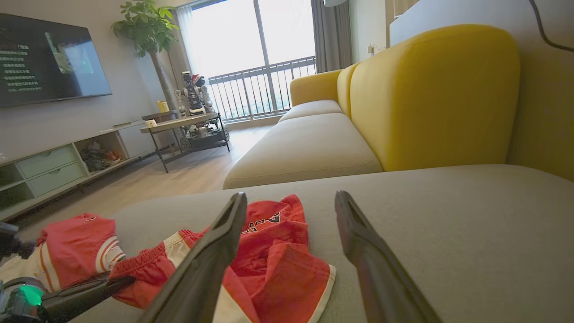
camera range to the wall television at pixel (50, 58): 5.9 feet
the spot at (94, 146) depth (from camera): 7.0 feet
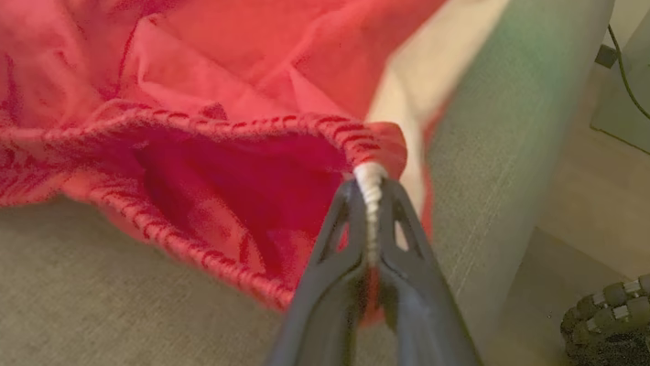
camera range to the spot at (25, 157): 0.5 feet
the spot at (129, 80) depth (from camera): 0.6 feet
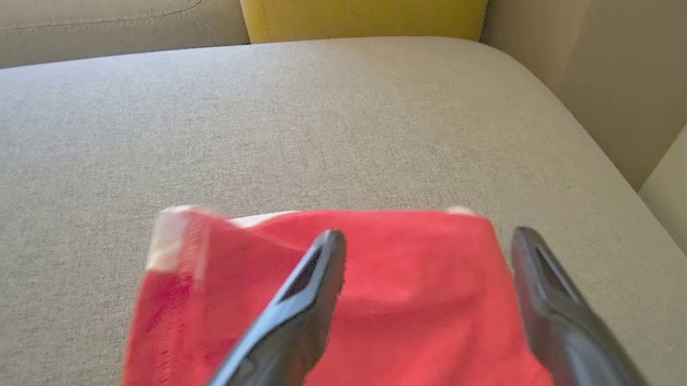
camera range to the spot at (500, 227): 0.9 feet
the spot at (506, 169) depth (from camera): 1.0 feet
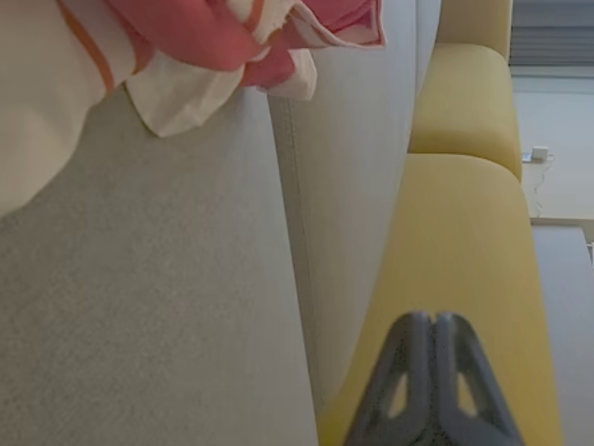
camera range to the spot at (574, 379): 4.4 feet
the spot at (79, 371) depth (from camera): 0.8 feet
